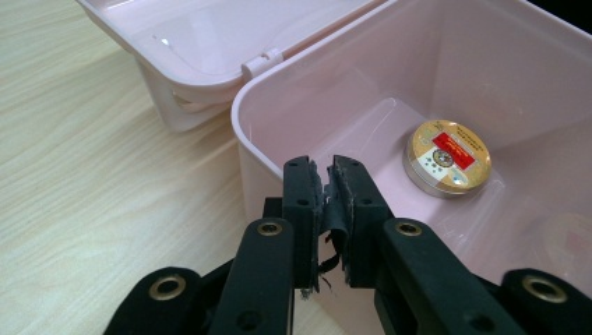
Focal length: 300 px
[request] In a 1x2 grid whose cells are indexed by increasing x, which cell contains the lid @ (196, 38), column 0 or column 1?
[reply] column 0
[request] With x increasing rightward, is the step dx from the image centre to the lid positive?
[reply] no
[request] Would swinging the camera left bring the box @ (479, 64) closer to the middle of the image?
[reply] no
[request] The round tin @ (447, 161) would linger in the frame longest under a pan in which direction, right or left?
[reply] right
